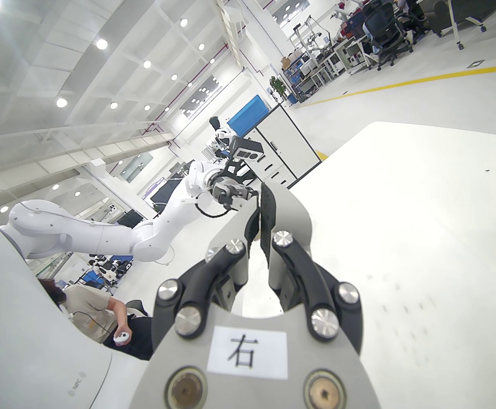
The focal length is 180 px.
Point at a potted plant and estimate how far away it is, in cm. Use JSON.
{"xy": [278, 88], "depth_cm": 613.6}
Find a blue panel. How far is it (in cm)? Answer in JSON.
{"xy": [249, 110], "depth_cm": 238.1}
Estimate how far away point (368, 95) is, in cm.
302.1
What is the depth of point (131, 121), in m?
5.722
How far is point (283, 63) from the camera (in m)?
5.435
